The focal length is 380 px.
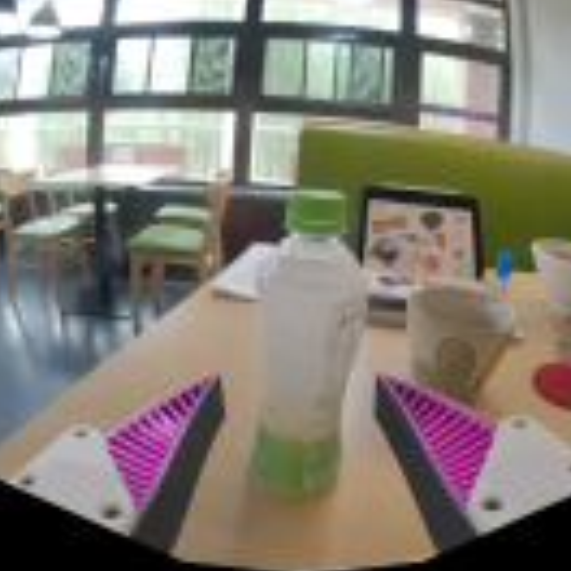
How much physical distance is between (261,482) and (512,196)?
1276mm

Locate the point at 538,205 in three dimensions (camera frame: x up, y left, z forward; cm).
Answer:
(25.7, -90.5, 111.4)

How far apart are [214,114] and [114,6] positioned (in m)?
1.45

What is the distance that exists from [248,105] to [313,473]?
313.2 cm

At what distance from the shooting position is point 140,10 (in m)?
2.51

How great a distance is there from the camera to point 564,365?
353 millimetres

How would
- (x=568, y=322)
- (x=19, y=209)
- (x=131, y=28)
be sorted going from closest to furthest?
(x=568, y=322) < (x=131, y=28) < (x=19, y=209)

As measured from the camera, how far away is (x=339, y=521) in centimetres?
20.5

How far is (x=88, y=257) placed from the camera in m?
2.35

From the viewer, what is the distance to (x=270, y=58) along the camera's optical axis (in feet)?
8.98

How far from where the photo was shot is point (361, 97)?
2811 millimetres

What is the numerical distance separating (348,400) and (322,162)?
104.2 centimetres

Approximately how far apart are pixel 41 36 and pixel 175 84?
59.96 inches

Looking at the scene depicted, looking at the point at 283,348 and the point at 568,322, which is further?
the point at 568,322

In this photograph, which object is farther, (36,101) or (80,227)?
(36,101)

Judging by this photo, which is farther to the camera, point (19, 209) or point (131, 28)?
point (19, 209)

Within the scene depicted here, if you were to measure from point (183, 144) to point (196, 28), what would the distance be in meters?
1.05

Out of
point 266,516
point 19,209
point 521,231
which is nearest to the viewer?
point 266,516

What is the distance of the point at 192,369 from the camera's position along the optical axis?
0.37m

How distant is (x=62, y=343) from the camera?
1.78 m

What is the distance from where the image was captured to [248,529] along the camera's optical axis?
0.646 ft

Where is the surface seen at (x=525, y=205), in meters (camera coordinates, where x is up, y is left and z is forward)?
(0.257, -0.850, 1.125)

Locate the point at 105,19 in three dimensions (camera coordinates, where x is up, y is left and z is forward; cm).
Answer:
(225.1, 164.2, 242.4)
